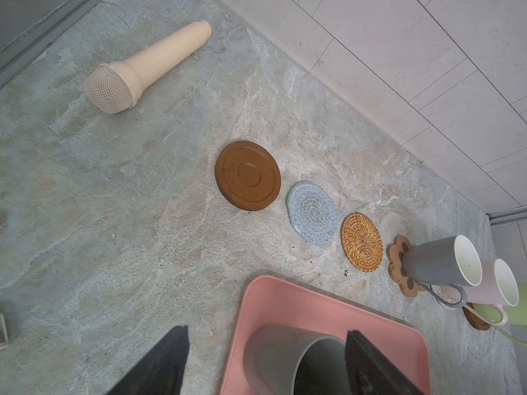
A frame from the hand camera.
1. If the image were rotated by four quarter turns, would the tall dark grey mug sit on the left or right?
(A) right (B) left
(A)
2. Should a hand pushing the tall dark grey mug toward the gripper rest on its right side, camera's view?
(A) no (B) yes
(B)
